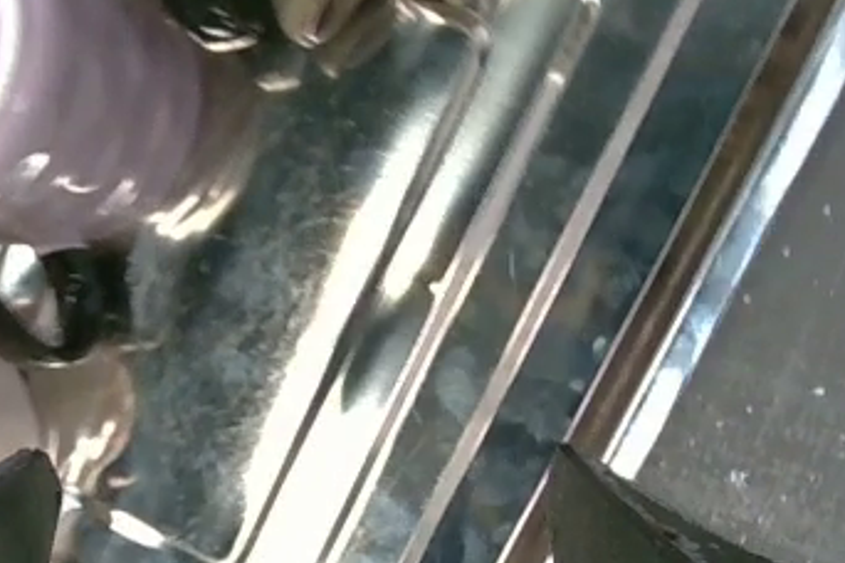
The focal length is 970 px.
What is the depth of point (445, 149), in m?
0.27
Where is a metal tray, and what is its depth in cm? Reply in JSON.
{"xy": [483, 248], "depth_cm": 26.8}
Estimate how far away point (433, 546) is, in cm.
27.7
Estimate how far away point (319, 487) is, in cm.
28.3
